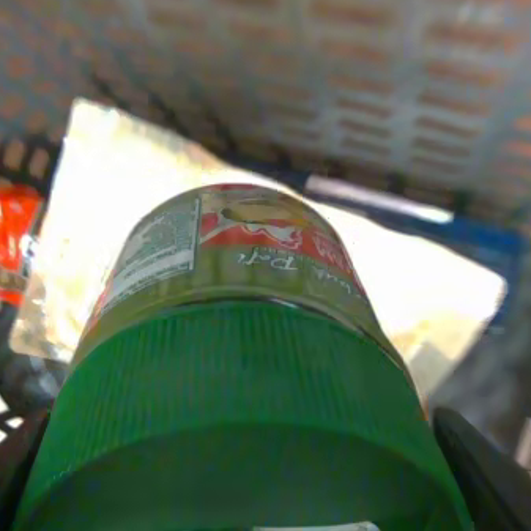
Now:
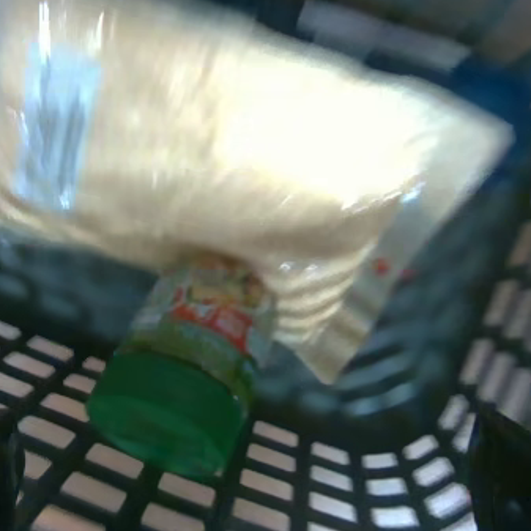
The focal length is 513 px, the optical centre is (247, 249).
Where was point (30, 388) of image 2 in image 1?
hidden
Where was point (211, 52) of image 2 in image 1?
hidden
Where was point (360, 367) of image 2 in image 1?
hidden
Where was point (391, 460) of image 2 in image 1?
out of view
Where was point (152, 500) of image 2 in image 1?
out of view
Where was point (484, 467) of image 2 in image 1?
on the gripper
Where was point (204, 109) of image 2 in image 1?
hidden
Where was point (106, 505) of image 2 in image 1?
out of view
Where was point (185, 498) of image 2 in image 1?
out of view
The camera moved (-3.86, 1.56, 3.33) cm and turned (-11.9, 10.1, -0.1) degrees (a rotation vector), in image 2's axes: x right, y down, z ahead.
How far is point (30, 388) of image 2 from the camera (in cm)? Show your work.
In image 1: hidden, so can't triangulate
Estimated depth ≈ 26.7 cm
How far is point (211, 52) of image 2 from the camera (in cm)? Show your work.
In image 1: hidden, so can't triangulate
Estimated depth ≈ 21.5 cm
